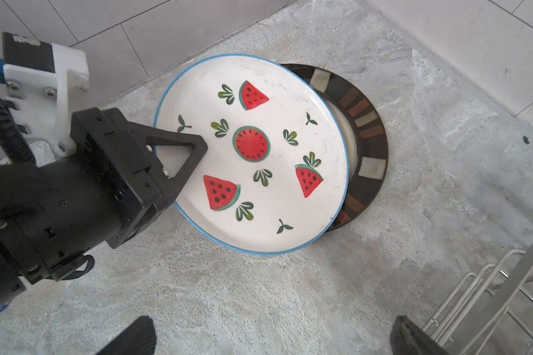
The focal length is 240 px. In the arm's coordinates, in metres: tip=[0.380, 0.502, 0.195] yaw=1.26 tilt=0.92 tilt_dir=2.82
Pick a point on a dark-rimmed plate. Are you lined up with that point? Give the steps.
Dark-rimmed plate: pixel (368, 138)
Spot straight below the gripper: (267, 321)
Gap right in the picture ≈ 0.121 m
Gap up in the picture ≈ 0.187 m
Picture right, in the arm's axes = (cos(yaw), sin(yaw)) = (cos(1.26), sin(1.26)) = (0.306, 0.952)
Picture up, in the arm's axes = (-sin(yaw), cos(yaw)) = (-0.952, 0.306)
Move = gap right * picture right + gap up * picture up = 0.121 * (0.306, 0.952) + 0.187 * (-0.952, 0.306) = (-0.141, 0.172) m
New position = tip + move = (0.380, 0.502) + (-0.141, 0.172) = (0.239, 0.674) m
Distance to move = sqrt((-0.141)^2 + 0.172^2) = 0.222 m
Lined up (within 0.02 m)? 0.222 >= 0.02, so no
